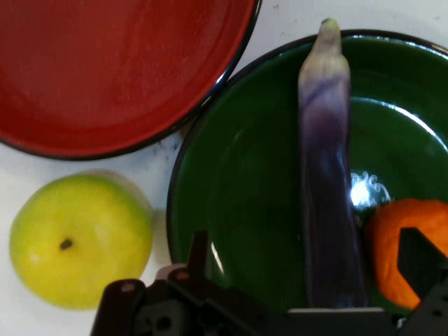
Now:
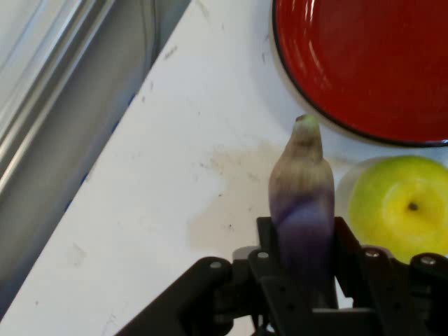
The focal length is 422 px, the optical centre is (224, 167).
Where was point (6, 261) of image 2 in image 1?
out of view
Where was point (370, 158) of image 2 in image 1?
[72, 173]
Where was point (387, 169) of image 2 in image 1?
[36, 200]
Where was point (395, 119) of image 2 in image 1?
[83, 123]
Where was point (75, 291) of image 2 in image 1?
out of view
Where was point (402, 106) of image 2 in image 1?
[92, 106]
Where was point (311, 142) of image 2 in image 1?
moved
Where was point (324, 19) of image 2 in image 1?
out of view
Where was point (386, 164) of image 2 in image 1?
[38, 193]
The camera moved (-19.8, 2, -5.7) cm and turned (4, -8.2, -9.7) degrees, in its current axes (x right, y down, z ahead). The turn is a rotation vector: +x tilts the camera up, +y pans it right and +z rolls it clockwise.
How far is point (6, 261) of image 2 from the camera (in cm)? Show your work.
Same point in image 1: out of view, so can't triangulate
Depth ≈ 51.7 cm
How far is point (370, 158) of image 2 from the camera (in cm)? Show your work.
Same point in image 1: (72, 173)
Lens distortion: small
With the camera's turn undone = (72, 173) rotated by (-4, 8.2, 9.7) degrees = (136, 182)
Shift in x = 136 - 370 = -234 px
Pixels from centre = 136 - 224 = -88 px
Depth = (focal length × move right - pixels from centre × move ahead) / shift = (422 × (-19.8) - (-88) × (-5.7)) / (-234) = (-8355.6 - 501.6) / (-234) = -8857.2 / (-234) = 37.9 cm
